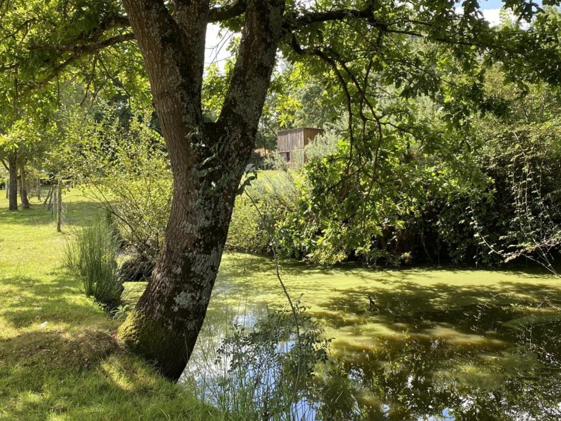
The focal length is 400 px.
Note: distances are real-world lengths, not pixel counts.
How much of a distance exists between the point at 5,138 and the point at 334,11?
5.85 metres

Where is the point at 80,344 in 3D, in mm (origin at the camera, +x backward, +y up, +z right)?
(-3421, -1136, -1692)

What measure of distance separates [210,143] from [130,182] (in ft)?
18.4

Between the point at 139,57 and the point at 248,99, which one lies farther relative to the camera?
the point at 139,57

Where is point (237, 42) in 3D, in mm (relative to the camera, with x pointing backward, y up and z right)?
(-6160, 2556, -655)

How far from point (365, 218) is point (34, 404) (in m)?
4.00

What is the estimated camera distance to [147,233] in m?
8.21

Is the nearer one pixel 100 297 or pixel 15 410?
pixel 15 410

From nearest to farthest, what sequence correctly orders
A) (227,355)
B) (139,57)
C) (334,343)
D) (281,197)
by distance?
(227,355), (334,343), (139,57), (281,197)

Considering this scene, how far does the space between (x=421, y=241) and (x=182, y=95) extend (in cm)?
841

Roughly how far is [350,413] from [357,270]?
6140 mm

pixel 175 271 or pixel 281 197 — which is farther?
pixel 281 197

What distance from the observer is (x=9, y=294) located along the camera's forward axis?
16.7 feet

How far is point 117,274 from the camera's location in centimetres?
594

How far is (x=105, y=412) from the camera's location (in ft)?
8.42

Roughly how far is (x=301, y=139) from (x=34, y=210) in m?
12.4

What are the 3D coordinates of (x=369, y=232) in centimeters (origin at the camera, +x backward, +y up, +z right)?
(-578, -32, 127)

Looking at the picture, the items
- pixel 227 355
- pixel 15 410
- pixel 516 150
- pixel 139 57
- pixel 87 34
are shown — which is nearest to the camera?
pixel 15 410

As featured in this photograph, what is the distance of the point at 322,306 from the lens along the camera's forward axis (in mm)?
6592

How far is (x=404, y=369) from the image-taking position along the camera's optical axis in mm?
4365

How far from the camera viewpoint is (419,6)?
4.53m

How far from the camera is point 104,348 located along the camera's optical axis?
3335mm

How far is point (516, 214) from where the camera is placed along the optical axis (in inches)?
356
